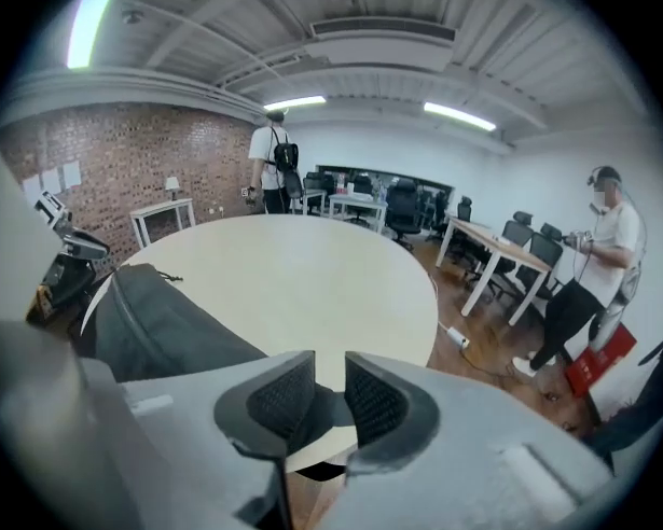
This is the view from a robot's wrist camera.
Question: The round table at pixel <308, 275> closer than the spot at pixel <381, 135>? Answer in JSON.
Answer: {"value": true}

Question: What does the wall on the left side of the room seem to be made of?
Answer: Brick

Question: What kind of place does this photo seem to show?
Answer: It looks like an indoor office or workroom with tables and office chairs.

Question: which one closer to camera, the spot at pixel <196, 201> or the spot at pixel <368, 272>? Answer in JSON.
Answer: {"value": "spot at pixel <368, 272>"}

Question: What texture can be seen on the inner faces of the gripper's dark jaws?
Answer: They have a fine, grid-like textured surface.

